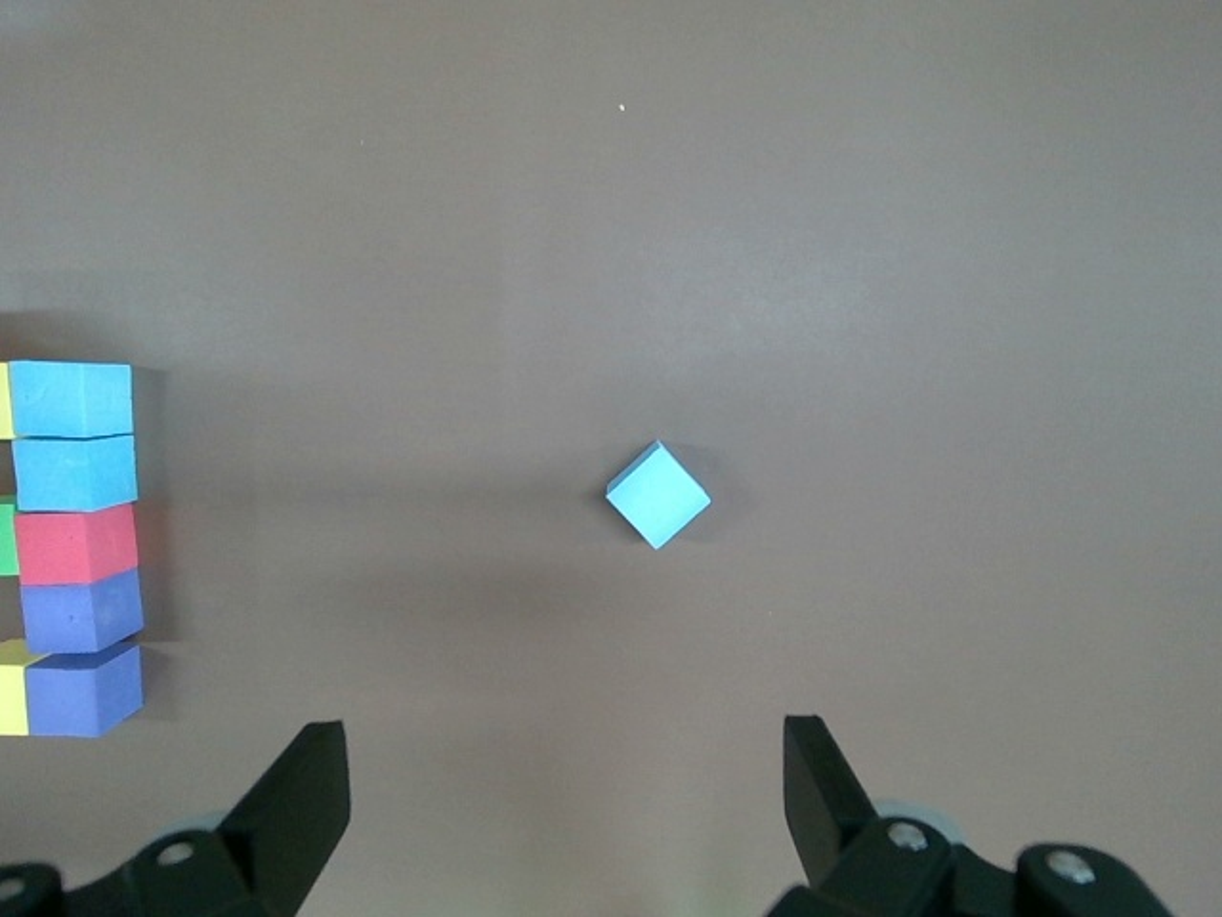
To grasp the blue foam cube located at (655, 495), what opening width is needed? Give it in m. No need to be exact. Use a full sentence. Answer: A gripper closing on the blue foam cube located at (655, 495) needs an opening of about 0.06 meters.
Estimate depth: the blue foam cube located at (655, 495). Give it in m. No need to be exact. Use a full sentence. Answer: The blue foam cube located at (655, 495) is at a depth of 0.59 meters.
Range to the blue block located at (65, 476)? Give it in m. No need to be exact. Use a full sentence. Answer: The blue block located at (65, 476) lies at roughly 0.60 meters from the camera.
